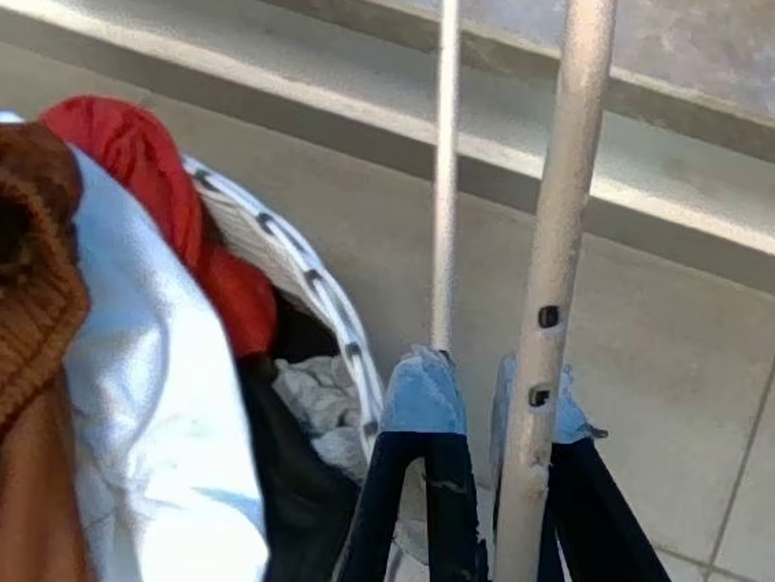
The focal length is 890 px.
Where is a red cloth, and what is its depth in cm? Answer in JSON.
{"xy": [114, 130], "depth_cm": 40.2}
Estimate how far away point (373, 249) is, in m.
0.788
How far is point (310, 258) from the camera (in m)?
0.416
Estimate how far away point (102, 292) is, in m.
0.394
